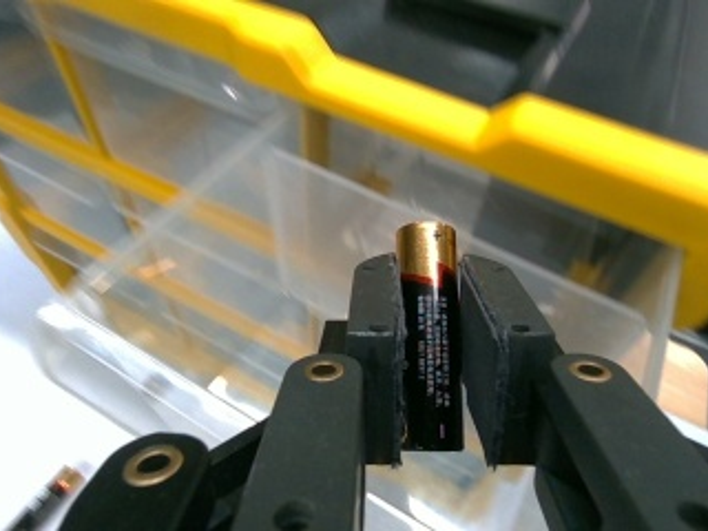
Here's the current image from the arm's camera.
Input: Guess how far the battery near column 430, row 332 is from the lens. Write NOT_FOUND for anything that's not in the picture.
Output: In this image, the depth of the battery near column 430, row 332 is roughly 9.1 cm.
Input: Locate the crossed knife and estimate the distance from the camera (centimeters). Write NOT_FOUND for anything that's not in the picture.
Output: NOT_FOUND
